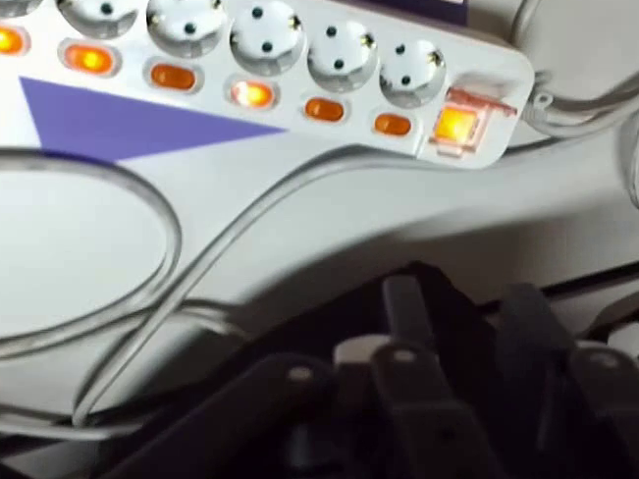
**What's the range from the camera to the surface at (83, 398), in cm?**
It's roughly 49.0 cm from the lens.

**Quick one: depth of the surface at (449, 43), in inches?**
Roughly 15.4 in.

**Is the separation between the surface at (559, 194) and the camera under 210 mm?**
No.

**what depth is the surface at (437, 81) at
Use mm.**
It's about 411 mm away.

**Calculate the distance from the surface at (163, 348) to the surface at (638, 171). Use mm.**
My estimate is 343 mm.

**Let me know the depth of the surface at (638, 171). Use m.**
It's about 0.475 m away.

